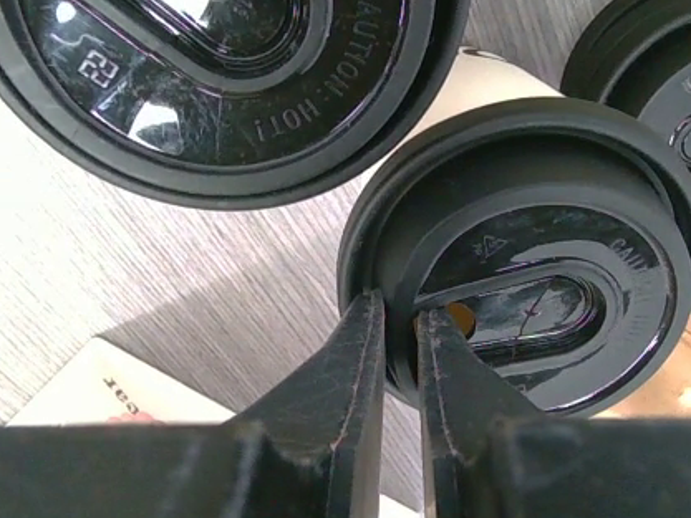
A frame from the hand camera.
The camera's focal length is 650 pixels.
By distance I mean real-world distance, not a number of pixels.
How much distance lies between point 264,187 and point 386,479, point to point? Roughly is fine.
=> 27 centimetres
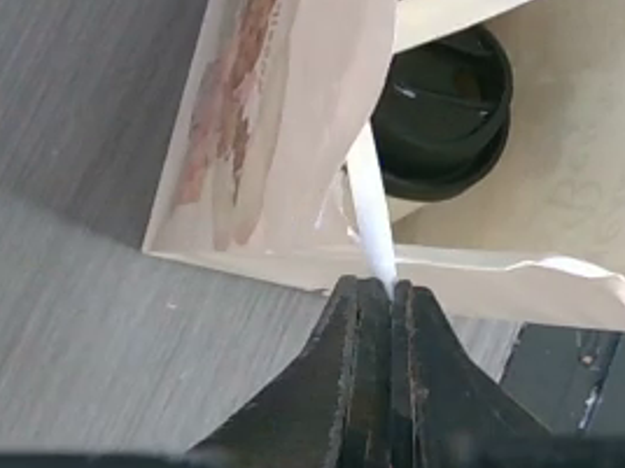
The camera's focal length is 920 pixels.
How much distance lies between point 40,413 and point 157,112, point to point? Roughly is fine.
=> 14 centimetres
